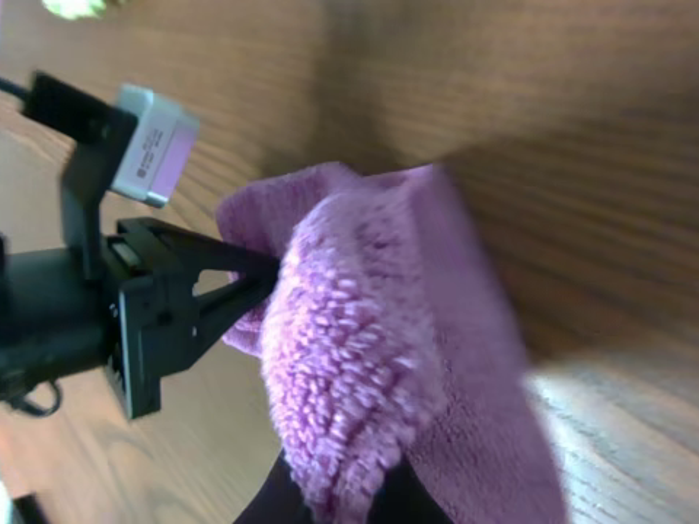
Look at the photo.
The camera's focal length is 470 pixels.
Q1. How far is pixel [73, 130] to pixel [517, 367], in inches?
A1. Approx. 7.7 inches.

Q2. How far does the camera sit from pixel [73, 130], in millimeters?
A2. Approx. 178 millimeters.

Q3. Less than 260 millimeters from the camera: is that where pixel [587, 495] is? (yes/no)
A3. Yes.

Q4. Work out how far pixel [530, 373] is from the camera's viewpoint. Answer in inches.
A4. Approx. 7.5 inches.

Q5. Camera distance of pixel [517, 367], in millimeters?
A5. Approx. 186 millimeters.

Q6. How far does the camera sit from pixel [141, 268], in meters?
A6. Approx. 0.183 meters.

